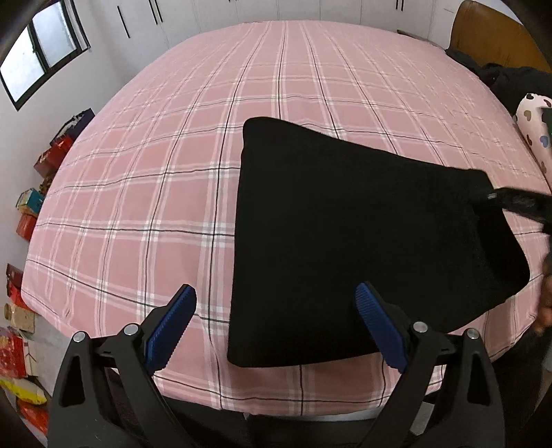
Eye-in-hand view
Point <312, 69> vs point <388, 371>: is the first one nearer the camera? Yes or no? No.
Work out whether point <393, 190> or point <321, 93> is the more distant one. Point <321, 93>.
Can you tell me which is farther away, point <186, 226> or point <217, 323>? Point <186, 226>.
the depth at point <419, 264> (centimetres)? Around 17.4 centimetres.
